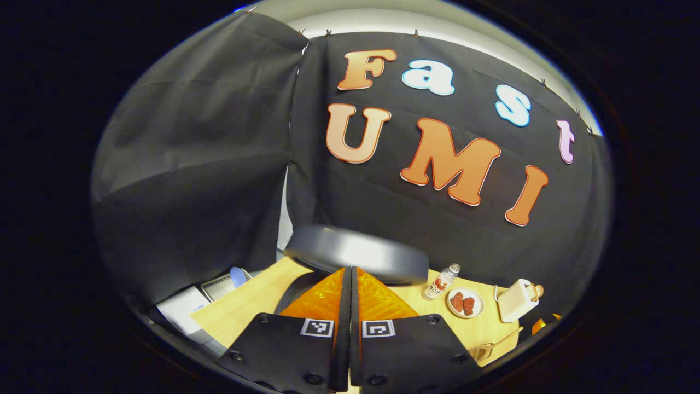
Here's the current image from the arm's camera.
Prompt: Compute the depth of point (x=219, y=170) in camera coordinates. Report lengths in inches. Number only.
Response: 22

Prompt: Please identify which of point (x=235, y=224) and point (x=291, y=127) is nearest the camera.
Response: point (x=235, y=224)

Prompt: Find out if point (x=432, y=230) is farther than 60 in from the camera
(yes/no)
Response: No

